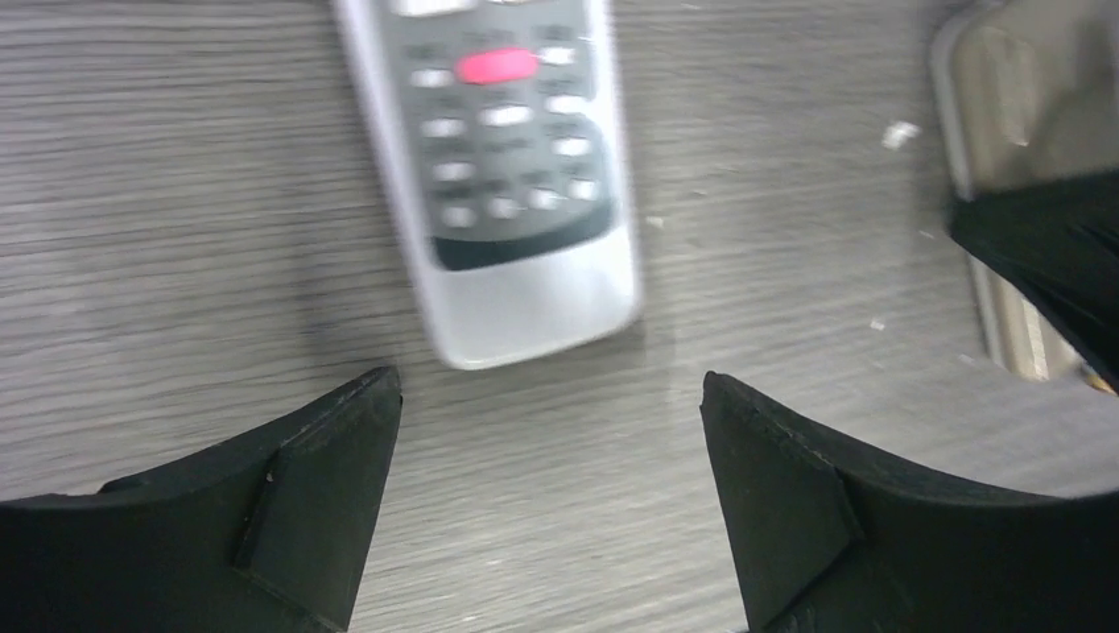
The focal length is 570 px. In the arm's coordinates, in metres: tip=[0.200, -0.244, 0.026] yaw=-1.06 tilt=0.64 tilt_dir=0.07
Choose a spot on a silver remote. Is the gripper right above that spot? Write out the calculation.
Silver remote: pixel (508, 170)
Going straight down, the gripper lands at: (532, 367)
Gap right in the image ≈ -0.010 m
Gap up in the image ≈ 0.055 m
Image right, in the arm's axes = (cos(yaw), sin(yaw)) = (cos(-1.06), sin(-1.06)) = (0.489, -0.872)
Image up, in the arm's axes = (-sin(yaw), cos(yaw)) = (0.872, 0.489)
Move = gap right * image right + gap up * image up = -0.010 * (0.489, -0.872) + 0.055 * (0.872, 0.489) = (0.043, 0.036) m
New position = tip + move = (0.200, -0.244) + (0.043, 0.036) = (0.243, -0.208) m
Length of the move = sqrt(0.043^2 + 0.036^2) = 0.056 m
Lined up (within 0.02 m)? 0.056 >= 0.02, so no
